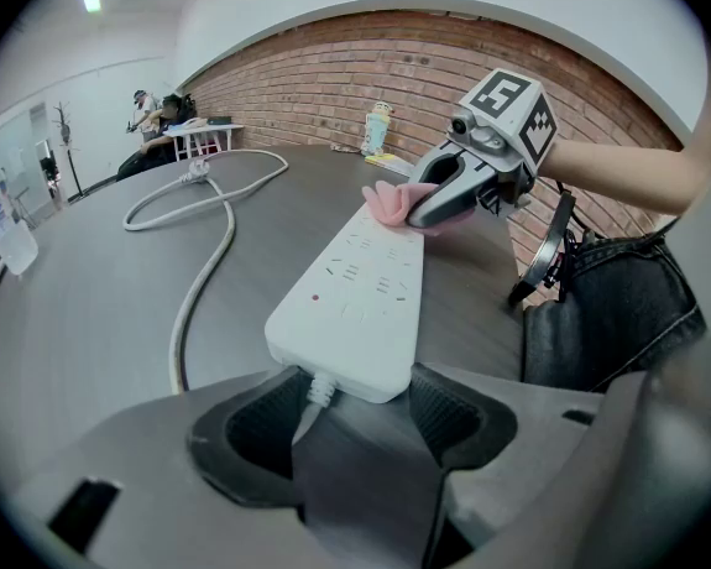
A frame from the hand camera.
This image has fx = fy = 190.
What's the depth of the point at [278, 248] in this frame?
182mm
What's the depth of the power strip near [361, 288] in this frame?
127mm
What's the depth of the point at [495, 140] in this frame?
126mm
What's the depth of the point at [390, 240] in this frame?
179mm
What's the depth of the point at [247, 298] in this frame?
135mm
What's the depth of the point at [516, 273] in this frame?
262mm
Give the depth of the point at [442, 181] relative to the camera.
201mm
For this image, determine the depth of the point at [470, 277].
221mm
